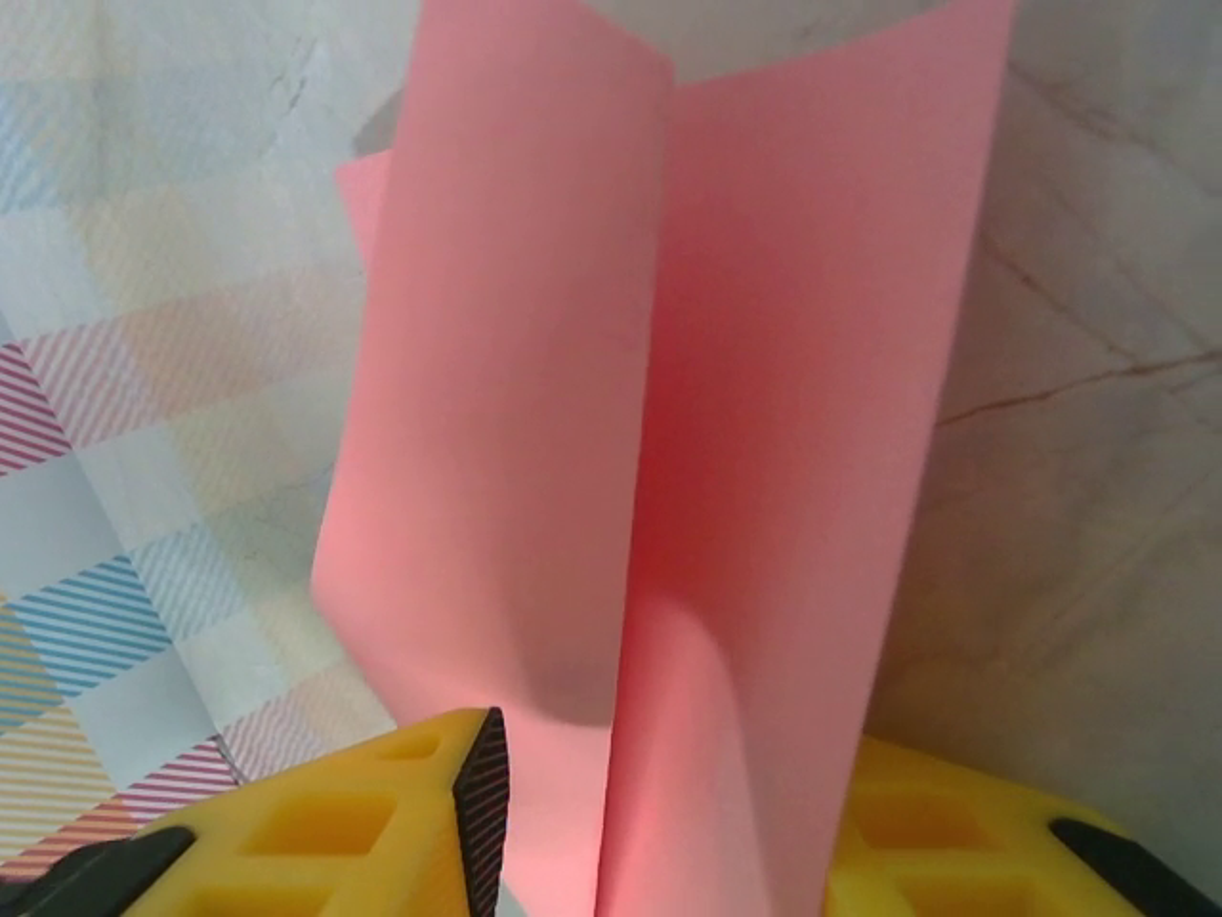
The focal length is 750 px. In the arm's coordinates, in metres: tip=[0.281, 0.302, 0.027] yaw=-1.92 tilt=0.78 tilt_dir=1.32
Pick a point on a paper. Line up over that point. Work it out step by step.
Paper: at (812, 237)
Spot straight below the gripper: (627, 732)
Gap right in the image ≈ 0.013 m
Gap up in the image ≈ 0.062 m
Image right, in the arm's axes = (cos(yaw), sin(yaw)) = (cos(-1.92), sin(-1.92)) = (-0.342, -0.940)
Image up, in the arm's axes = (-sin(yaw), cos(yaw)) = (0.940, -0.342)
Move = gap right × image right + gap up × image up = 0.013 × (-0.342, -0.940) + 0.062 × (0.940, -0.342) = (0.054, -0.033) m
Target = tip + move = (0.281, 0.302) + (0.054, -0.033) = (0.335, 0.269) m
Length of the move = √(0.054² + (-0.033)²) = 0.063 m
Lined up before the move (within 0.02 m)? 0.063 ≥ 0.02, so no
